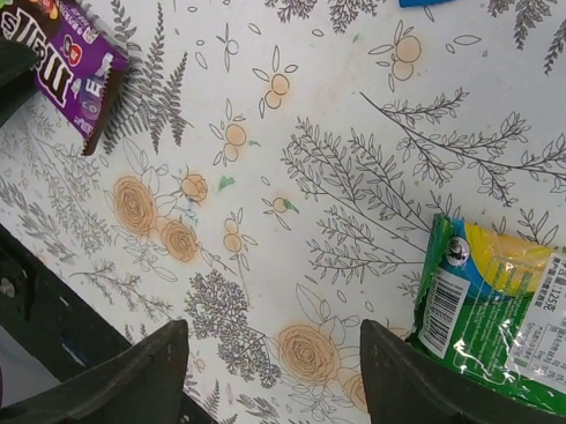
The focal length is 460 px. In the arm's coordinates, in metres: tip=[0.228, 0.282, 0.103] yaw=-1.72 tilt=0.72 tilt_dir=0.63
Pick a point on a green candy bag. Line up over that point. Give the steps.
Green candy bag: pixel (530, 325)
Where the gripper would land: (372, 252)
Offset right in the image ≈ 0.073 m
Offset up in the image ≈ -0.010 m
Image right, in the arm's axes = (cos(yaw), sin(yaw)) = (cos(-1.72), sin(-1.72)) = (-0.149, -0.989)
Image up, in the arm's axes = (-sin(yaw), cos(yaw)) = (0.989, -0.149)
Move = offset right × image right + offset up × image up = 0.073 × (-0.149, -0.989) + (-0.010) × (0.989, -0.149) = (-0.021, -0.071) m
Target = tip + move = (0.228, 0.282) + (-0.021, -0.071) = (0.207, 0.211) m
Distance to move = √((-0.021)² + (-0.071)²) = 0.074 m
Lined up already (within 0.02 m)? 0.074 ≥ 0.02, so no
